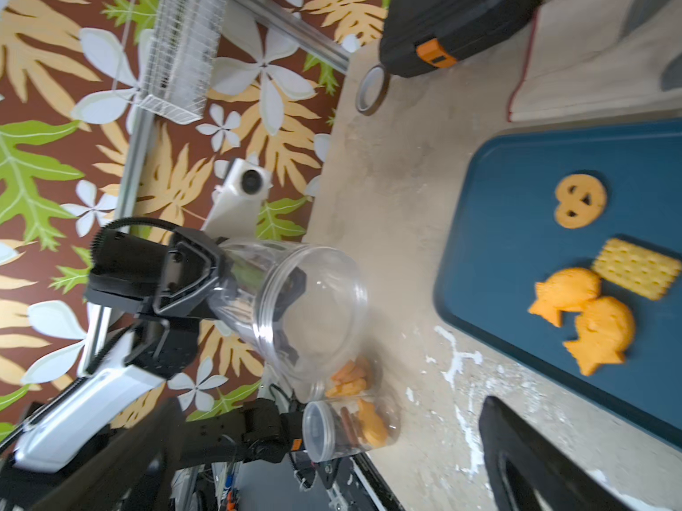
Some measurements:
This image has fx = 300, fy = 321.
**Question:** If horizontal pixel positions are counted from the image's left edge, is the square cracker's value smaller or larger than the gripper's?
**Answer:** larger

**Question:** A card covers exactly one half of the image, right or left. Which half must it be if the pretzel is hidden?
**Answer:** right

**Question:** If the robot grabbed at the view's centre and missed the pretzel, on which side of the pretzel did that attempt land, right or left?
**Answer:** left

